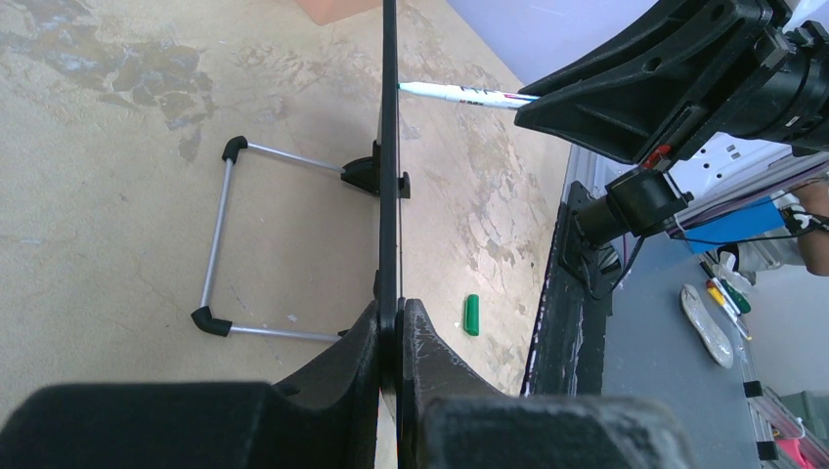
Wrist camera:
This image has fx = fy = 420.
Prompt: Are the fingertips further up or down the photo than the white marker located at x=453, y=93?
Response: down

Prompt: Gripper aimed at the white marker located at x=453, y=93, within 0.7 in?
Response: no

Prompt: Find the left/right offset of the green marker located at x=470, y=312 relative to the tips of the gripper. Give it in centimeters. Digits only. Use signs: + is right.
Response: 5.8

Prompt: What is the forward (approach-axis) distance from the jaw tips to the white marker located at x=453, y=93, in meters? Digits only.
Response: 0.159

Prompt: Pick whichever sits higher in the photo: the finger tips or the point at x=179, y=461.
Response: the finger tips

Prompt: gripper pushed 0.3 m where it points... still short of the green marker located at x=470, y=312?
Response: no

